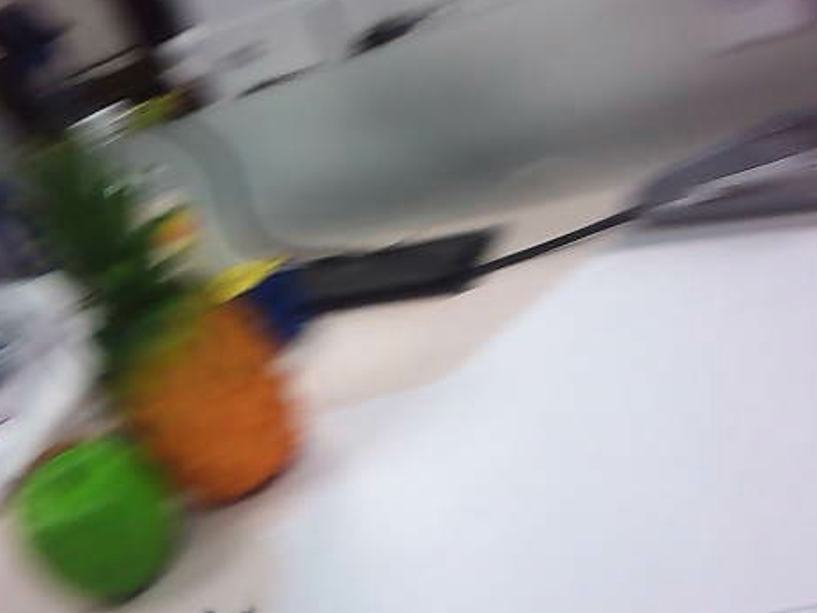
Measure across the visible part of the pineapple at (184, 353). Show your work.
True size ≈ 20.8 cm
Edge pixels: (68, 140), (257, 486)
Apparent size = √((257 − 68)² + (486 − 140)²) = 394 px
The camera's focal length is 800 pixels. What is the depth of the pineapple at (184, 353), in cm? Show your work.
Depth = focal length × true size ÷ apparent size = 800 × 20.8 ÷ 394 = 42.2 cm
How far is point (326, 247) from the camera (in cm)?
80.2
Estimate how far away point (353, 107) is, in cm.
71.0
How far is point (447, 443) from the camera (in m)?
0.426
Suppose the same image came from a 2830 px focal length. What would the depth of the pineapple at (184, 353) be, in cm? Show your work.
Depth = focal length × true size ÷ apparent size = 2830 × 20.8 ÷ 394 = 149.4 cm
